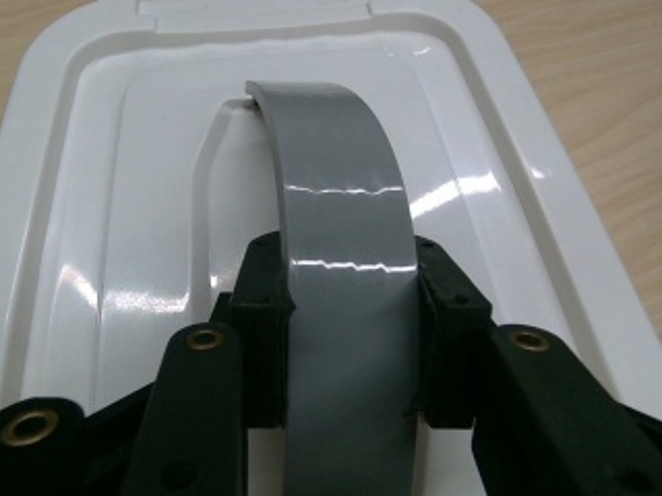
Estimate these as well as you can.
closer one? the arched grey handle at (336, 176) / the lid at (123, 156)
Answer in a sentence.
Of the arched grey handle at (336, 176) and the lid at (123, 156), the camera is closer to the arched grey handle.
closer one? the spot at (505, 230) / the spot at (466, 348)
Answer in a sentence.
Of the spot at (505, 230) and the spot at (466, 348), the camera is closer to the spot at (466, 348).
closer one? the spot at (423, 141) / the spot at (61, 383)
Answer in a sentence.
Of the spot at (423, 141) and the spot at (61, 383), the camera is closer to the spot at (61, 383).
closer one? the spot at (536, 395) / the spot at (654, 85)
Answer in a sentence.
Of the spot at (536, 395) and the spot at (654, 85), the camera is closer to the spot at (536, 395).
